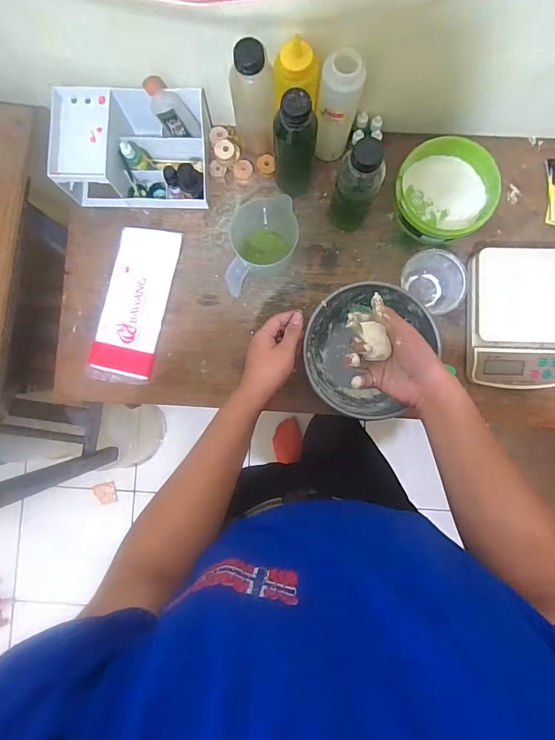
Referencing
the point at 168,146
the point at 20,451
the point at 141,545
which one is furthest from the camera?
the point at 20,451

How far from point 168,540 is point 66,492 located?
128.0cm

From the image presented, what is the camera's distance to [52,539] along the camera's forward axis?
1.45m

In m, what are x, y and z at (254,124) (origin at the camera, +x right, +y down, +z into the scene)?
(-0.035, -0.381, 0.622)

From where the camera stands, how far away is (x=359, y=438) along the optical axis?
2.753 ft

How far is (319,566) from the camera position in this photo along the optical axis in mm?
322

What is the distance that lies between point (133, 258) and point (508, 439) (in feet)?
3.32

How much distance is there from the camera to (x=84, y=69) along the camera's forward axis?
1.987 feet

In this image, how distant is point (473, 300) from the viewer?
658mm

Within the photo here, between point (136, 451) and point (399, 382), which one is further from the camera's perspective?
point (136, 451)

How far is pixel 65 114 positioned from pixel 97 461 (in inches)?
30.28

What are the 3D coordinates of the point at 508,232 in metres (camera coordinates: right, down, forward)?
(0.391, -0.233, 0.681)

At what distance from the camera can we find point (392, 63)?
573 mm

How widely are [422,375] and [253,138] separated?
1.552ft

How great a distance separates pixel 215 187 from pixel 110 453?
769mm

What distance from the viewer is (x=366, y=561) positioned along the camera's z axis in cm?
31.9

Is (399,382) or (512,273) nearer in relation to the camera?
(399,382)

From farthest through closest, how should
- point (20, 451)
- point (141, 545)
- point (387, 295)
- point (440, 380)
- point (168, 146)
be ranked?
point (20, 451)
point (168, 146)
point (387, 295)
point (440, 380)
point (141, 545)

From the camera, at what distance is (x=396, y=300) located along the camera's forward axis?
0.60 meters

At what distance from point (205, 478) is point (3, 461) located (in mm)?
1143

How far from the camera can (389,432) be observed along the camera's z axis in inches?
53.07

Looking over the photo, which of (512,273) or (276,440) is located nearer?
(512,273)

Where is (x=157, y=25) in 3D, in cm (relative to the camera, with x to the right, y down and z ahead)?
(-16.6, -47.8, 55.7)
